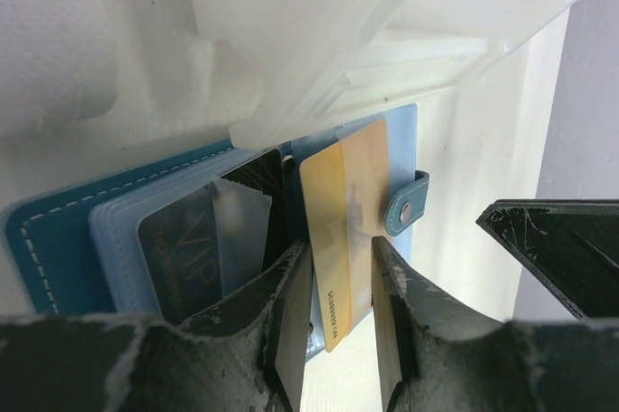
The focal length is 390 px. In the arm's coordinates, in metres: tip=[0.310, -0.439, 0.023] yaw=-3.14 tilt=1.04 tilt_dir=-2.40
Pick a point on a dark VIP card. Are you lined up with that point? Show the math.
Dark VIP card: at (177, 230)
Where the gripper would land if lowered vertically: (340, 244)
Offset right in the picture ≈ -0.062 m
Offset up in the picture ≈ 0.024 m
Picture right, in the arm's axes = (cos(yaw), sin(yaw)) = (cos(-3.14), sin(-3.14)) = (-1.000, -0.002)
Picture up, in the arm's axes = (-sin(yaw), cos(yaw)) = (0.002, -1.000)
Move = offset right × picture right + offset up × picture up = -0.062 × (-1.000, -0.002) + 0.024 × (0.002, -1.000) = (0.062, -0.024) m
Target = tip + move = (0.310, -0.439) + (0.062, -0.024) = (0.372, -0.463) m
Distance to move = √(0.062² + (-0.024)²) = 0.066 m
Lined up (within 0.02 m)? 0.066 ≥ 0.02, so no
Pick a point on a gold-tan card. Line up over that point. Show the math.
Gold-tan card: at (345, 172)
Where the gripper would land if lowered vertically: (340, 244)
Offset right in the picture ≈ 0.001 m
Offset up in the picture ≈ 0.028 m
Picture right, in the arm's axes = (cos(yaw), sin(yaw)) = (cos(-3.14), sin(-3.14)) = (-1.000, -0.002)
Picture up, in the arm's axes = (-sin(yaw), cos(yaw)) = (0.002, -1.000)
Move = offset right × picture right + offset up × picture up = 0.001 × (-1.000, -0.002) + 0.028 × (0.002, -1.000) = (-0.001, -0.028) m
Target = tip + move = (0.310, -0.439) + (-0.001, -0.028) = (0.309, -0.467) m
Distance to move = √((-0.001)² + (-0.028)²) = 0.028 m
Lined up before moving (within 0.02 m)? 0.028 ≥ 0.02, so no
